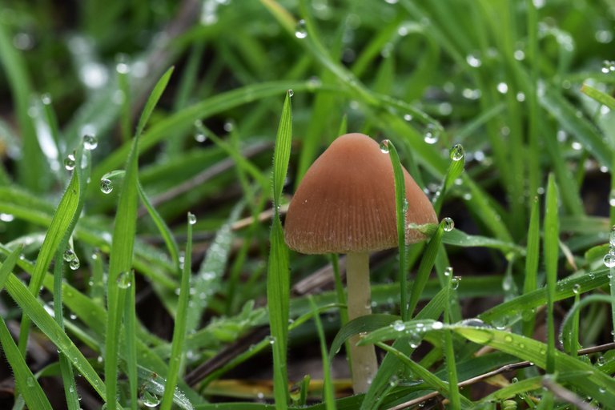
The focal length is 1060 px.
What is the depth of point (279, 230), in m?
0.169
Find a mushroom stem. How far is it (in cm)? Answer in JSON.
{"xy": [357, 310], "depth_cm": 17.8}
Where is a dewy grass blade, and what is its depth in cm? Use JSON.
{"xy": [279, 263], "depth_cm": 17.0}
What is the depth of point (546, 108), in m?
0.227
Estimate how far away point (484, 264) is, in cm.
23.2
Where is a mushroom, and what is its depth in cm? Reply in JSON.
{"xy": [354, 223], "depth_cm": 16.4}
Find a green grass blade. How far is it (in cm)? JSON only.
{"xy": [54, 240], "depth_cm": 17.3}
